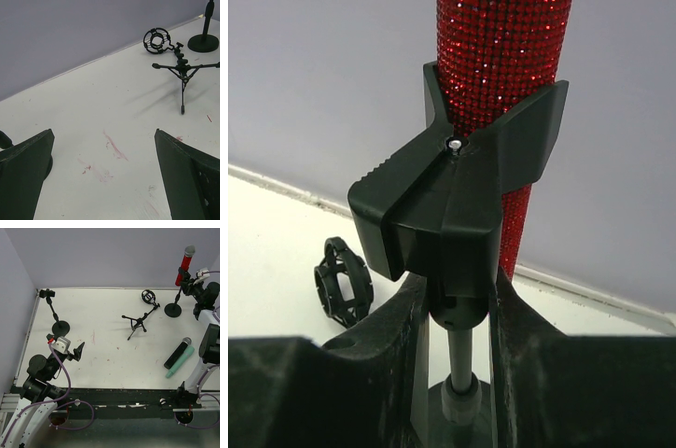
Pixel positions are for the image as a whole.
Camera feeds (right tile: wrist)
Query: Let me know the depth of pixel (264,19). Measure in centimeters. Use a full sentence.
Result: From the lens, pixel (264,19) is about 36.2cm away.
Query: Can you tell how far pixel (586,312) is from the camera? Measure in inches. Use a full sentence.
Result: From the viewpoint of this photo, pixel (586,312) is 16.3in away.
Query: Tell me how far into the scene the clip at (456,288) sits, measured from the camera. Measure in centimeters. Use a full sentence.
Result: The range from the camera to the clip at (456,288) is 9.3cm.
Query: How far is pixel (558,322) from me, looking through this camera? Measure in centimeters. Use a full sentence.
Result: The distance from the camera to pixel (558,322) is 40.4cm.
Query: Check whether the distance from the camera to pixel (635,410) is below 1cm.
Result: no
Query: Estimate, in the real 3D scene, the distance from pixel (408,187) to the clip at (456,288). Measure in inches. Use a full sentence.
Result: Pixel (408,187) and the clip at (456,288) are 1.1in apart.
